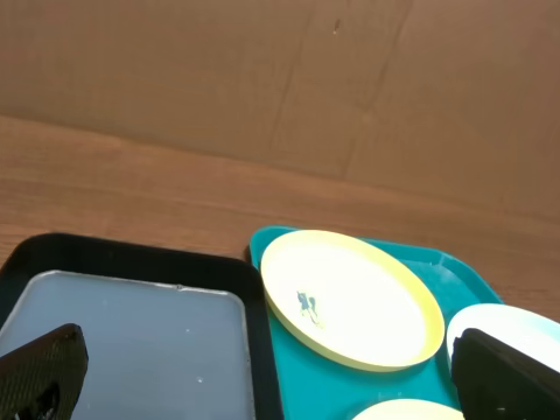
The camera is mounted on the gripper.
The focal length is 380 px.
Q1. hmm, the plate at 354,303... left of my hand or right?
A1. right

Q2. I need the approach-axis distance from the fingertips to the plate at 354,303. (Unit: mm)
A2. 231 millimeters

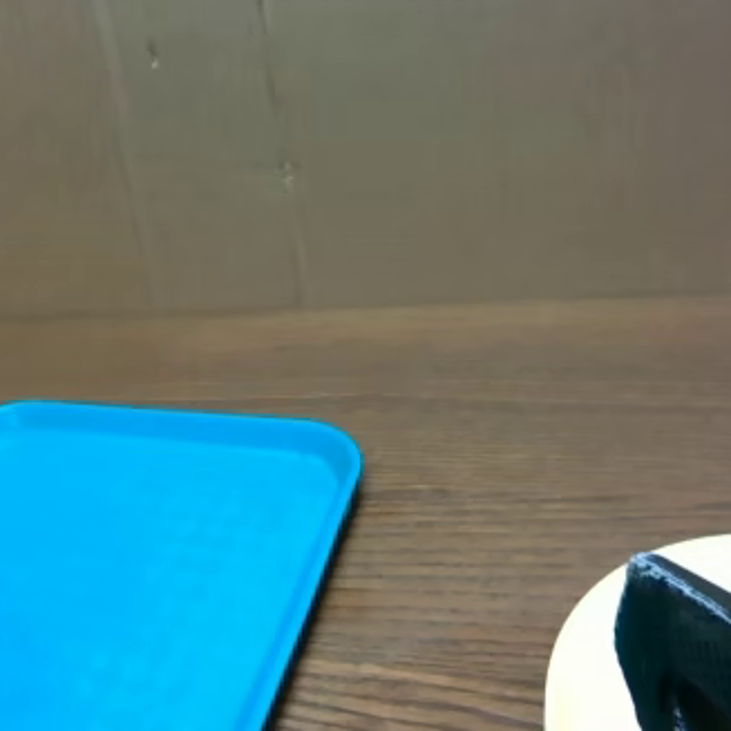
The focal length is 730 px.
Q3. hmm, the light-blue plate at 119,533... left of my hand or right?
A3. left

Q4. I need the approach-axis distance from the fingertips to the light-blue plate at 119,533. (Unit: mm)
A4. 244 millimeters

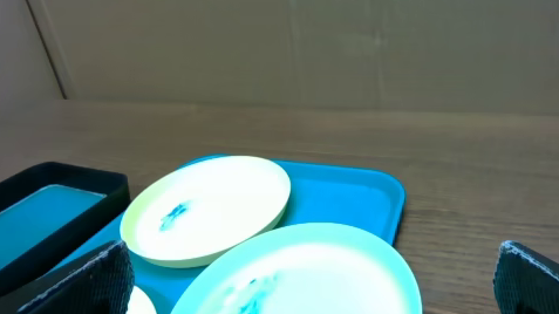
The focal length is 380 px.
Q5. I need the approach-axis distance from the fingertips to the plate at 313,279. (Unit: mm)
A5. 161 millimeters

